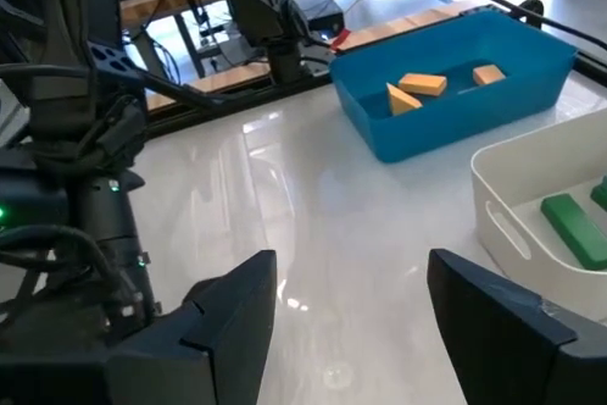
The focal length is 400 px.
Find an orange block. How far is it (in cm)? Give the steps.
Position in the image: (417, 83)
Opposite edges: (399, 81), (445, 86)
Size in the image = √((445 − 399)² + (86 − 81)²) = 46 px
Physical size ≈ 6.2 cm
Depth = focal length × physical size / size in the image = 400 × 6.2 / 46 = 53.9 cm
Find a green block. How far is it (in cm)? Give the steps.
Position in the image: (592, 249)
Opposite edges: (566, 244), (591, 222)
Size in the image = √((591 − 566)² + (244 − 222)²) = 33 px
Physical size ≈ 2.7 cm
Depth = focal length × physical size / size in the image = 400 × 2.7 / 33 = 32.7 cm
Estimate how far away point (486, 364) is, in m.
0.078
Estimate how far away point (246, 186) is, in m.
0.486
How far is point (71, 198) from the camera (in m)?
0.243
